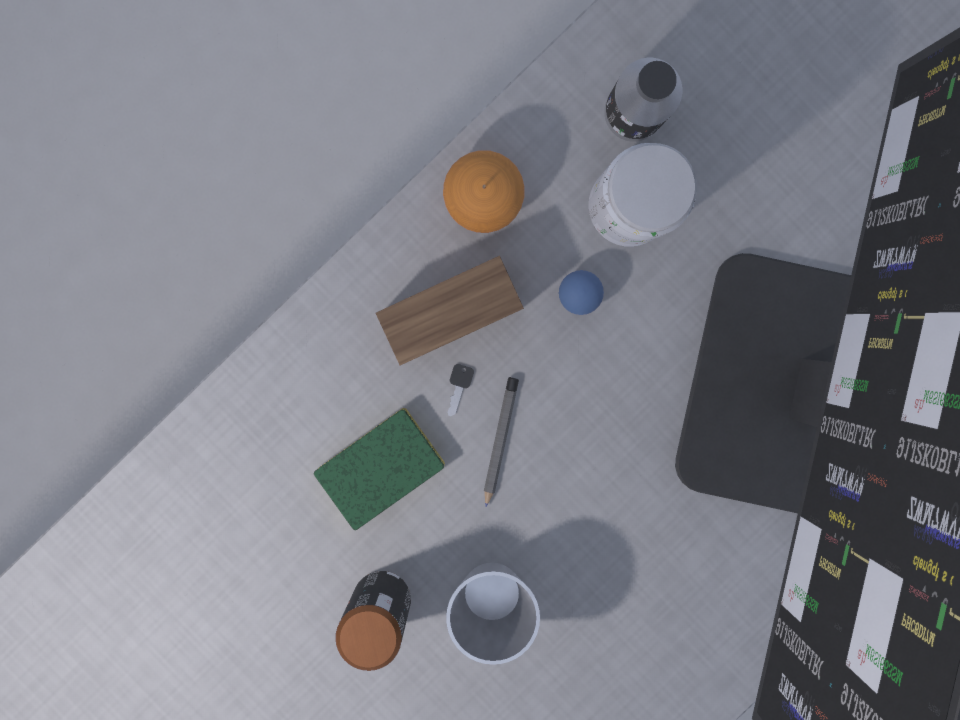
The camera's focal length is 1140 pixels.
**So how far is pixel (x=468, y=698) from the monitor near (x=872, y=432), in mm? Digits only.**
463

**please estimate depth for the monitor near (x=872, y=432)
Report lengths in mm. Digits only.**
787

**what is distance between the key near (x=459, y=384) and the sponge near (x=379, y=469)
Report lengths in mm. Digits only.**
105

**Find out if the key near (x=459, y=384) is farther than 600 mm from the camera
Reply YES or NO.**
YES.

